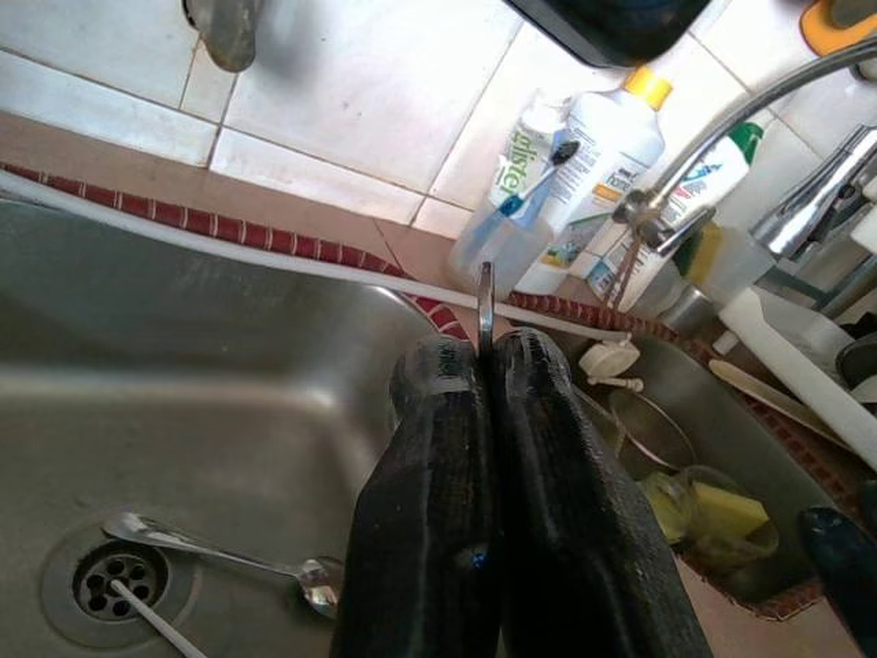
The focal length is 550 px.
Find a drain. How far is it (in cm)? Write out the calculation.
Pixel: (96, 590)
Opposite edges: (121, 540), (121, 621)
Size in the image = 621 - 540 = 81 px
Real size: about 4.7 cm
Distance from the camera = focal length * real size / size in the image = 550 * 4.7 / 81 = 31.9 cm
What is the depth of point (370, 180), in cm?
47.3
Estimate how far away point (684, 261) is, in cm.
63.1
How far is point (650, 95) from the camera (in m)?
0.471
